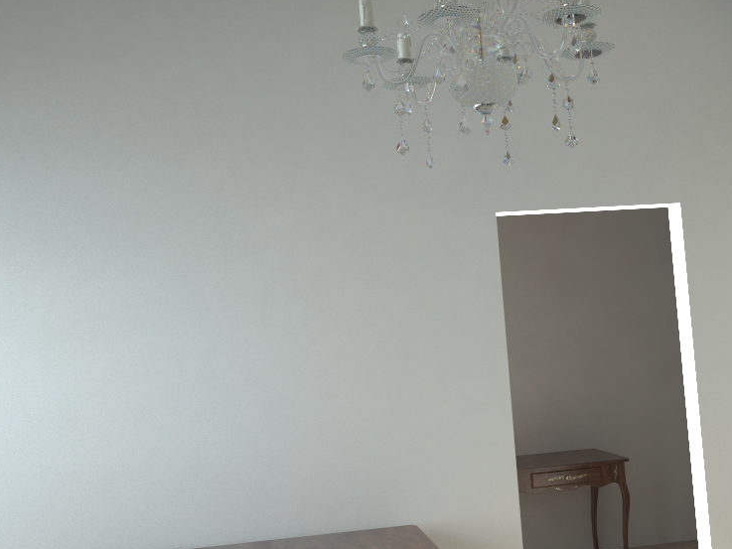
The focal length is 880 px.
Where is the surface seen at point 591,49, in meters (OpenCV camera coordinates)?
(0.52, -0.52, 2.04)

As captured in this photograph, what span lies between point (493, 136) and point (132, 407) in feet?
6.54

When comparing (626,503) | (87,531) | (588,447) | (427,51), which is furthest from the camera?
(588,447)

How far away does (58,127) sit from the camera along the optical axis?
3777 millimetres

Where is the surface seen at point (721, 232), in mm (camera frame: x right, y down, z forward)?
(1688, -198, 4150)

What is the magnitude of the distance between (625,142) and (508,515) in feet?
5.94

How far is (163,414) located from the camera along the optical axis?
3.73 meters

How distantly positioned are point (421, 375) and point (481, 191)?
88 centimetres

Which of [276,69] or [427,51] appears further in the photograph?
[276,69]

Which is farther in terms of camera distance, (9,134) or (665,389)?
(665,389)

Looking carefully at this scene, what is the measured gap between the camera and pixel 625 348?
226 inches

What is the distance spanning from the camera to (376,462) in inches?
151

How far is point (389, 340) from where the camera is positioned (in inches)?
153

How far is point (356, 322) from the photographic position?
388 centimetres

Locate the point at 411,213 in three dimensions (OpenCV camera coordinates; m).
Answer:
(0.21, -0.27, 3.95)

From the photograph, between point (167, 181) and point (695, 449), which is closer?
point (167, 181)

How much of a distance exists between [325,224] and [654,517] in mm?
3262

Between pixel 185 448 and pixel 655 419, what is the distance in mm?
3335

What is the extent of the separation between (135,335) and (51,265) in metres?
0.45

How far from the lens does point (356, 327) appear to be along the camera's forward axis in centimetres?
388

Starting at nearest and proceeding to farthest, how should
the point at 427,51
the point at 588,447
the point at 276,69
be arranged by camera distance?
1. the point at 427,51
2. the point at 276,69
3. the point at 588,447

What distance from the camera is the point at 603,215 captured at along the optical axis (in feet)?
19.0

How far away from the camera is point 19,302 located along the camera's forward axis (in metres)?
3.70
